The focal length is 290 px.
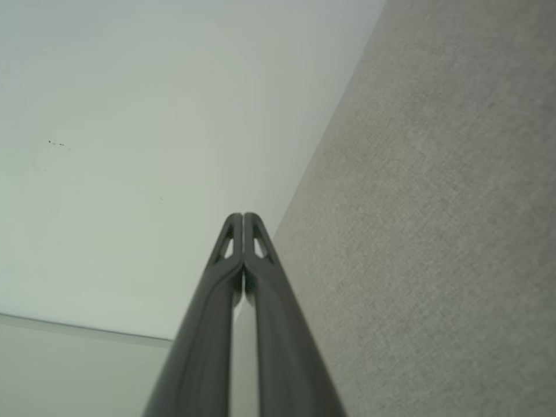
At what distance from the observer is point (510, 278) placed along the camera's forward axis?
14.9 cm

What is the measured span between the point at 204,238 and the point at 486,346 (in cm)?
68.2

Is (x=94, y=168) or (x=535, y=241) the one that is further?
(x=94, y=168)

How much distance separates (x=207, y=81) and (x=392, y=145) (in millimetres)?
430

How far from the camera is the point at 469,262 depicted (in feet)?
0.553

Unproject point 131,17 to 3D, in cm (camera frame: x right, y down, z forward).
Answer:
(-26.2, -34.4, 47.0)

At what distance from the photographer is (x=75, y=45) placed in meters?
0.472

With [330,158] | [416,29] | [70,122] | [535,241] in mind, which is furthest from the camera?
[70,122]

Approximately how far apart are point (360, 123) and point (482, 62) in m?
0.128

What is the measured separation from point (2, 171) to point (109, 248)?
12.13 inches

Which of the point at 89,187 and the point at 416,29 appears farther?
the point at 89,187

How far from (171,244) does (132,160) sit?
10.21 inches

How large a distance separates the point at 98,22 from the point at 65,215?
449mm

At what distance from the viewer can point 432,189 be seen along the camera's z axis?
200 millimetres

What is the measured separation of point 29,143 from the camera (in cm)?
53.5

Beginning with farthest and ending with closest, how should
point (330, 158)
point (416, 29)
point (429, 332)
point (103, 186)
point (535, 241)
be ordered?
point (103, 186) → point (330, 158) → point (416, 29) → point (429, 332) → point (535, 241)

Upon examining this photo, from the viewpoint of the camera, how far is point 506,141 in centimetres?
16.4

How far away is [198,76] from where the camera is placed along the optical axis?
541 mm

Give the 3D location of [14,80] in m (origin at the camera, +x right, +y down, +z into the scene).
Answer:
(-0.506, -0.247, 0.470)

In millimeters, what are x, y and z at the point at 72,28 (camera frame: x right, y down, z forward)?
(-369, -328, 456)

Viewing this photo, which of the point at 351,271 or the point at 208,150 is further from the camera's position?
the point at 208,150

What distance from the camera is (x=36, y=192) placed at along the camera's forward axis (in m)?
0.593

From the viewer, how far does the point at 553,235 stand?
13.7 cm
